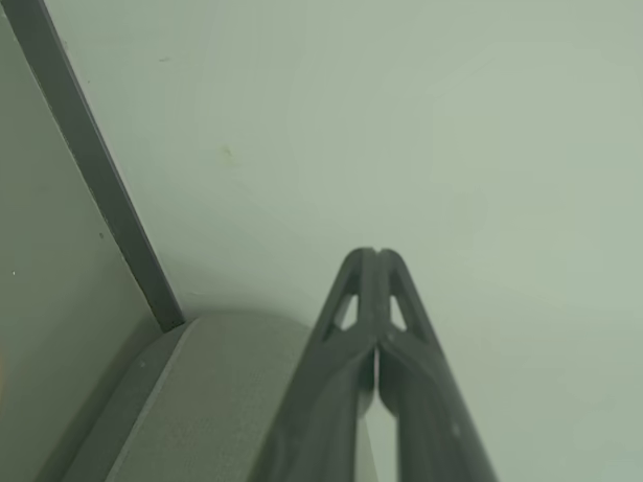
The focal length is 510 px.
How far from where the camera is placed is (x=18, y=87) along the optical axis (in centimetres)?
63.4

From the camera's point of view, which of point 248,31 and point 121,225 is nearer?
point 248,31

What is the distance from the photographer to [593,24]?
1.542 feet

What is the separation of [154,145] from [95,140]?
0.257 ft

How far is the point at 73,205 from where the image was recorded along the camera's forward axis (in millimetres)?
707

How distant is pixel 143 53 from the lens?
1.950ft

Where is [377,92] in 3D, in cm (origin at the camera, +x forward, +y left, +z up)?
(57.5, -6.4, 16.7)

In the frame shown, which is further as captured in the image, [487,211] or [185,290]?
[185,290]

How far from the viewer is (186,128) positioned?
63.8cm

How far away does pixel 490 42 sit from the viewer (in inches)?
20.25

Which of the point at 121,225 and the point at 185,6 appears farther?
the point at 121,225

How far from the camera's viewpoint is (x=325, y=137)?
2.020 ft

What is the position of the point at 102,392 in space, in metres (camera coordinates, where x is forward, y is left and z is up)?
(0.753, 0.313, -0.219)

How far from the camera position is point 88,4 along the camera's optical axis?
57.3 cm

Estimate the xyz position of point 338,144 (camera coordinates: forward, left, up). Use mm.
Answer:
(618, -21, 116)

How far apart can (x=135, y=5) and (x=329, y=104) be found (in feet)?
0.763

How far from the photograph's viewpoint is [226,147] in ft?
2.117

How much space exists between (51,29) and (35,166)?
16.4 cm

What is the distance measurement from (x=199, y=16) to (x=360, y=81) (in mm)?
186

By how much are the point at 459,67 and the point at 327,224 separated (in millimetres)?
259

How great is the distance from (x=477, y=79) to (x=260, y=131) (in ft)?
0.847
